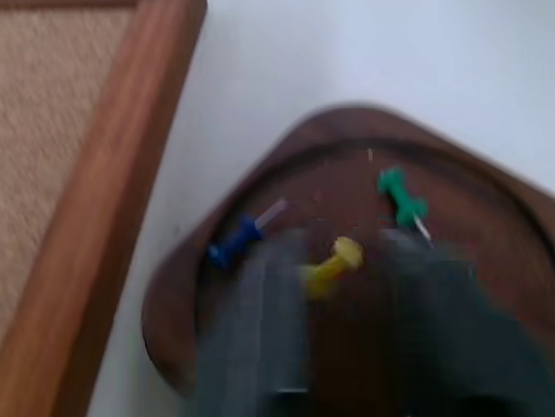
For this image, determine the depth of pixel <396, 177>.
126 mm.
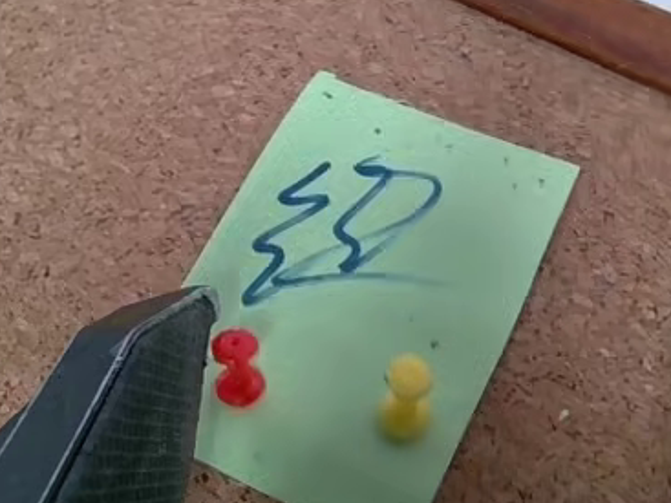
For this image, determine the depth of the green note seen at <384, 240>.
124 mm.
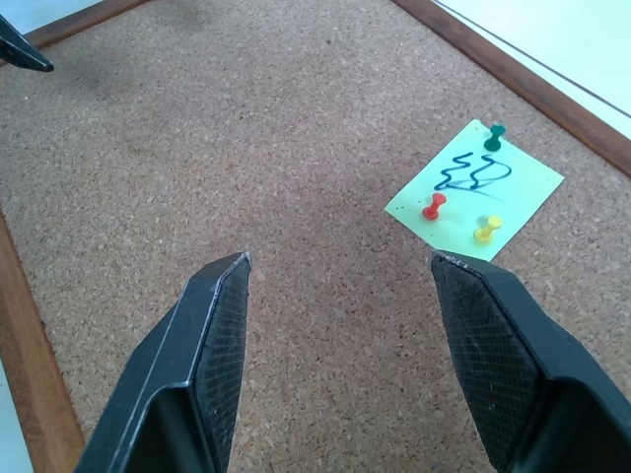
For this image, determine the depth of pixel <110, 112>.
228 mm.
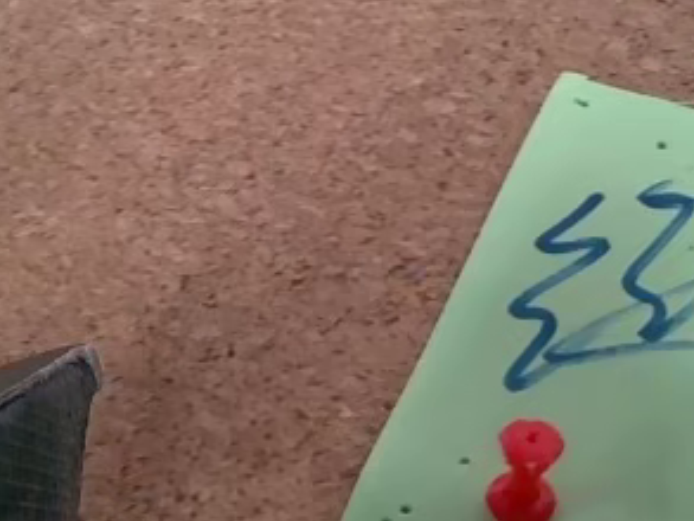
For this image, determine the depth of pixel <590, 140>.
132 mm.
